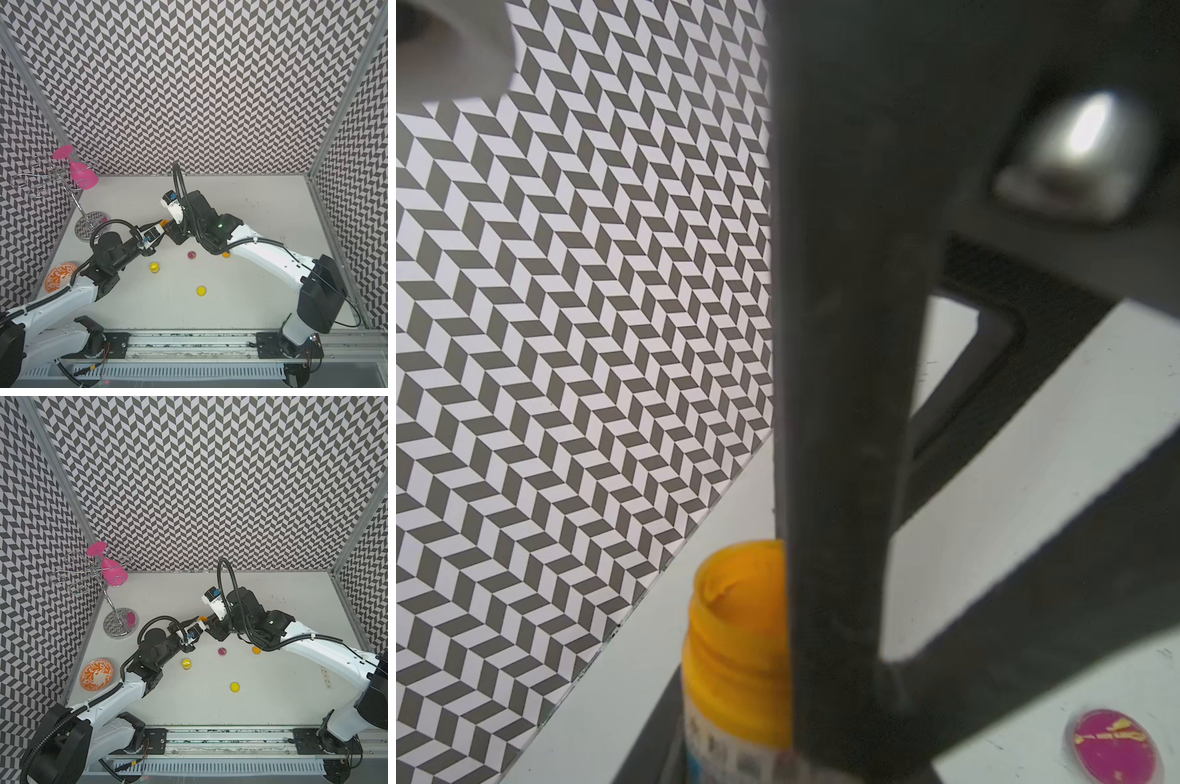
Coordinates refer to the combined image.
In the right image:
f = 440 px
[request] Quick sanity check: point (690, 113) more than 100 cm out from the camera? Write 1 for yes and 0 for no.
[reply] 0
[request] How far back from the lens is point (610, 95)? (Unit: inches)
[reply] Maybe 19.3 in.
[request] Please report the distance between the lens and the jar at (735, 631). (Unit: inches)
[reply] Close to 2.7 in.
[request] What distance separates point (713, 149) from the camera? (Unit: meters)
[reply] Estimated at 0.575 m.
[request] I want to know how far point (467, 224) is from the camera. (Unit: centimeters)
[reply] Point (467, 224) sits about 40.7 cm away.
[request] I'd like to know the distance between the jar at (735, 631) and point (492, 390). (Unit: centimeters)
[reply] Roughly 46.0 cm in a straight line.
